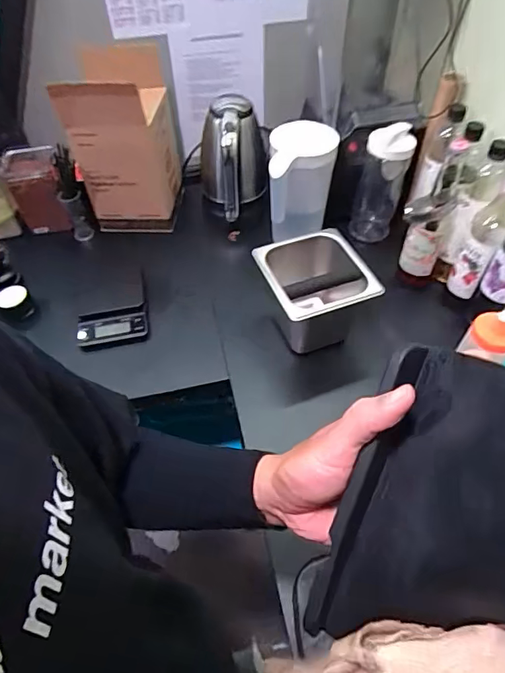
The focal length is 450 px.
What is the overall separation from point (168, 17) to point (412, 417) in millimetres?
954

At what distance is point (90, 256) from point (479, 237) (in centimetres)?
79.6

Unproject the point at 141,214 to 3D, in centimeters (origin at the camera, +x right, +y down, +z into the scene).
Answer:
(-24.2, -26.5, 97.5)

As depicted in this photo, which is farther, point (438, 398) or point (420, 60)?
point (420, 60)

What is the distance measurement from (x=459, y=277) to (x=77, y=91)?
76.8 cm

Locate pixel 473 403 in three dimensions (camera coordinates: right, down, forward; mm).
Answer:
(129, 39, 263)

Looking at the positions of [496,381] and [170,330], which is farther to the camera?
[170,330]

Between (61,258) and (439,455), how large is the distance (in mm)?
938

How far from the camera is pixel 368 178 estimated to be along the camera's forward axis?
0.96m

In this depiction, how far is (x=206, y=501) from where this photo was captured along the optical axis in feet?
1.32

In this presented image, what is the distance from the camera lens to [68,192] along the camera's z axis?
93.7cm

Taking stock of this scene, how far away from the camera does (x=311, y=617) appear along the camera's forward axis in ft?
0.90

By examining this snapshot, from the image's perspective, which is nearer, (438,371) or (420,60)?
(438,371)

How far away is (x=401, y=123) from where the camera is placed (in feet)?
2.85

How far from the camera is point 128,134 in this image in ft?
2.75

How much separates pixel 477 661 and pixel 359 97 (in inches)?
42.04

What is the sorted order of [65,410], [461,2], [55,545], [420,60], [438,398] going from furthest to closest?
[420,60], [461,2], [65,410], [438,398], [55,545]

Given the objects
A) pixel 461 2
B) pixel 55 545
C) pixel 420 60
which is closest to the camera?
pixel 55 545

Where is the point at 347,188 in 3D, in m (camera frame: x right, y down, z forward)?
(0.209, -0.325, 0.989)

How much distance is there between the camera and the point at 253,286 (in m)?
0.91

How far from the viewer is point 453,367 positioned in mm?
273

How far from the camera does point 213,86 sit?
104.6cm

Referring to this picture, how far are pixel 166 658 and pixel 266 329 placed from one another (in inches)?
22.00
